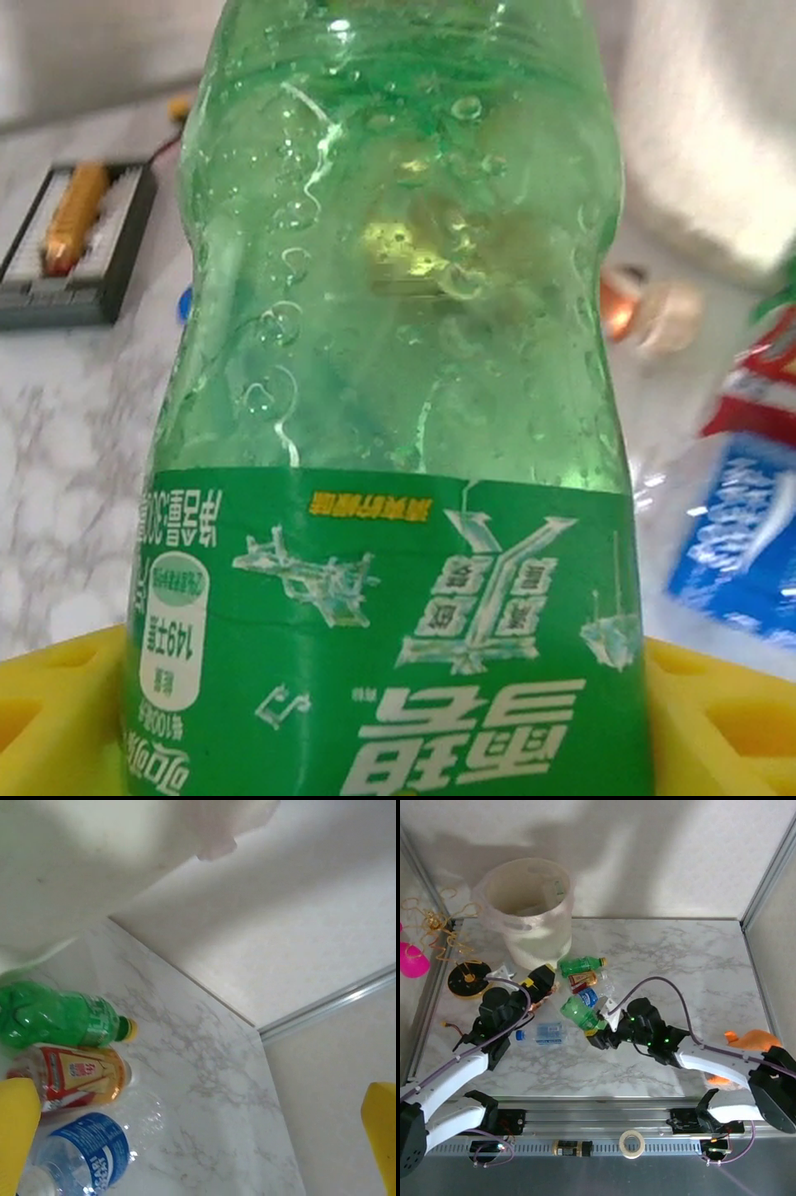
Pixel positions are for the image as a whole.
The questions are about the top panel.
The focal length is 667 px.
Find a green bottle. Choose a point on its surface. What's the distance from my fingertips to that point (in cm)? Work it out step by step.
Where the fingertips would meet: at (374, 667), depth ≈ 9.3 cm
Green bottle: at (398, 423), depth ≈ 6.3 cm
Ahead = object depth - fingertip depth = 6.3 - 9.3 = -3.0 cm
Right of the fingertips ≈ 0.2 cm
Down from the fingertips ≈ -3.5 cm
Straight-line distance = √(ahead² + right² + down²) = √((-3.0)² + 0.2² + (-3.5)²) = 4.6 cm
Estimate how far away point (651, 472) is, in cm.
28.1
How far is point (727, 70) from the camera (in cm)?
29.3
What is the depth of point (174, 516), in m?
0.065
